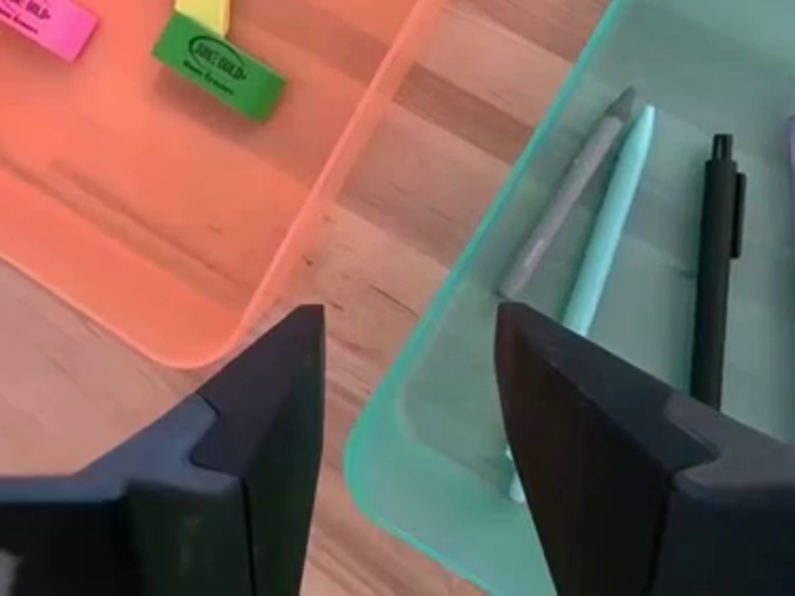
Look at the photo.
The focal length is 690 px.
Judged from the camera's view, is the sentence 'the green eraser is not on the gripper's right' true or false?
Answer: true
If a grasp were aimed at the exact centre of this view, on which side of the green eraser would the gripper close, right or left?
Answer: right
